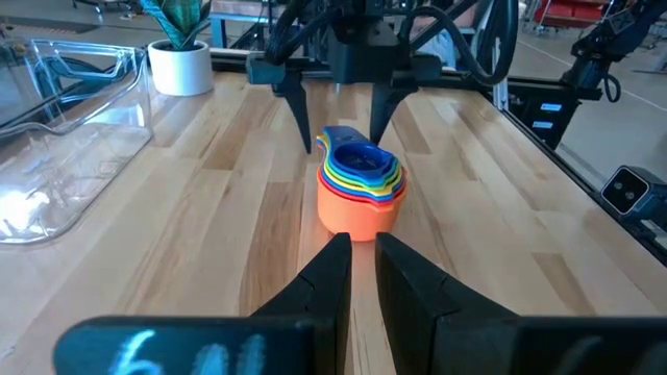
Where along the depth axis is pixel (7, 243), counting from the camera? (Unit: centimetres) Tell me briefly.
28.8 centimetres.

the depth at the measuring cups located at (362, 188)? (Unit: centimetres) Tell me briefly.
Depth: 28.5 centimetres.

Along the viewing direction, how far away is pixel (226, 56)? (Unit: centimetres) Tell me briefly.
I'd say 73.9 centimetres.

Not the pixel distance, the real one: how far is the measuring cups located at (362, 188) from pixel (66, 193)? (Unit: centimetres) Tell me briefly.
Just about 30.9 centimetres.

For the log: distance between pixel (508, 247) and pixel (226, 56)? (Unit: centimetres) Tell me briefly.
About 67.6 centimetres, straight-line.

